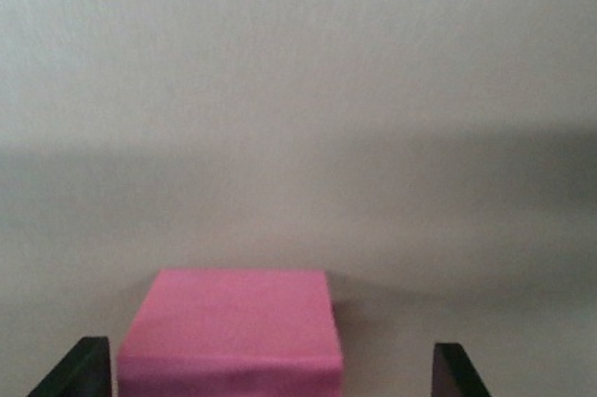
Q: I want to know the distance between the gripper fingertips and the pink block.
1) 0.109m 2) 0.055m 3) 0.027m
A: 3)
